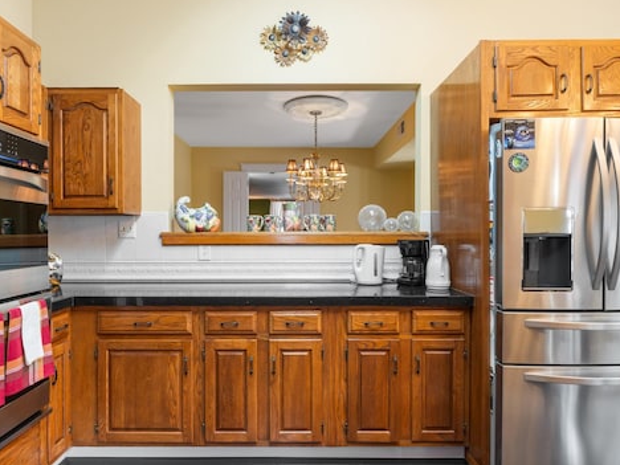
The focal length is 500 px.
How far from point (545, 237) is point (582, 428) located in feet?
2.87

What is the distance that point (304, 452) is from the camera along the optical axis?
8.72 feet

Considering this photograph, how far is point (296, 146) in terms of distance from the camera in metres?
8.08

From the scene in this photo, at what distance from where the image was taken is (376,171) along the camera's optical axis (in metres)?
8.28

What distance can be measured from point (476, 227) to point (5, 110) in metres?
2.15

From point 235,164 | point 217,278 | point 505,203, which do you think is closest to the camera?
point 505,203

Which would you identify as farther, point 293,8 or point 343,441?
point 293,8

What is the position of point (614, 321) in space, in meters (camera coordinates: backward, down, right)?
(-2.31, 0.40, 1.37)

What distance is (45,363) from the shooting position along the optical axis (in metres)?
2.12

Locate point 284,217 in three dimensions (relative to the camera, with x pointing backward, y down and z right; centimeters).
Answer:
(-341, -10, -18)

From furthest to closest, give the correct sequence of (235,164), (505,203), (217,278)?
1. (235,164)
2. (217,278)
3. (505,203)

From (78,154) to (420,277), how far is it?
213 centimetres

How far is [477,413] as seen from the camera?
251 centimetres

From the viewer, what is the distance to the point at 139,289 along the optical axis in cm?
283

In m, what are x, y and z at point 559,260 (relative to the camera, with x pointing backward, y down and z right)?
(-2.31, 0.13, 1.13)

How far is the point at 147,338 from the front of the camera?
2.56 metres

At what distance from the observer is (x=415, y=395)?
8.55ft

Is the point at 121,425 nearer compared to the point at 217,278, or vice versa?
the point at 121,425

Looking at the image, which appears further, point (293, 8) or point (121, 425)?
point (293, 8)

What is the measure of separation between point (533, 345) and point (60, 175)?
2.64 metres

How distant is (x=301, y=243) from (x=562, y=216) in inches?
61.1

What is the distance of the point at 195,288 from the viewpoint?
289cm

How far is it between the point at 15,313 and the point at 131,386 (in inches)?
33.9
